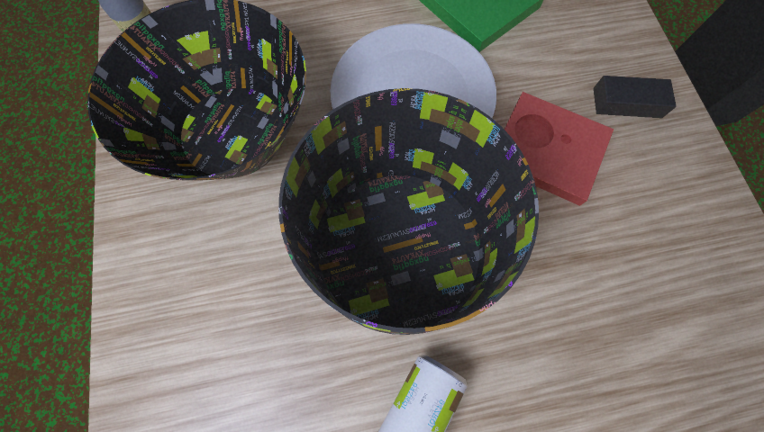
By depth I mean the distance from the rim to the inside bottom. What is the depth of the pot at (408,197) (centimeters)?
16
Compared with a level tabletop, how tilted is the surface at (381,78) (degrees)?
0
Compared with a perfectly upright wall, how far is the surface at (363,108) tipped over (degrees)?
0
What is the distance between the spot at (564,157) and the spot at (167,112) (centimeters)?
47
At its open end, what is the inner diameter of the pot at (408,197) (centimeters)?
19
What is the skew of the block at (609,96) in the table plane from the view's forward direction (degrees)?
86
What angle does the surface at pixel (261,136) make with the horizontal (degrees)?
0
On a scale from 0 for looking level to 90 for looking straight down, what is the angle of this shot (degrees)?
71
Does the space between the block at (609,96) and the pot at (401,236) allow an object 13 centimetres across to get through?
yep
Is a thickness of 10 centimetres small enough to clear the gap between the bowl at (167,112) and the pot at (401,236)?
nope
